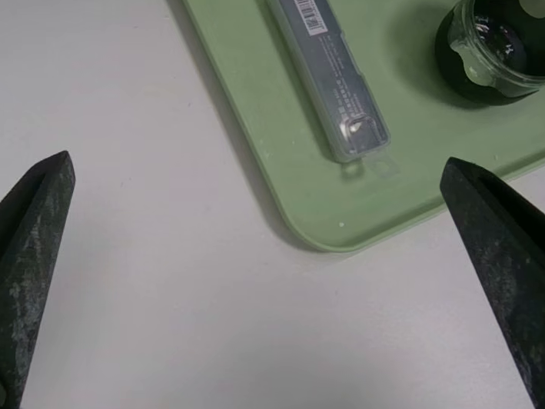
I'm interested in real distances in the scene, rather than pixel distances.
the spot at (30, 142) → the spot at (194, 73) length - 4.2 inches
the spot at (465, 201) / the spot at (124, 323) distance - 7.7 inches
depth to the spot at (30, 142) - 10.5 inches
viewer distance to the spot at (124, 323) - 10.2 inches
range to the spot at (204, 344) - 10.6 inches
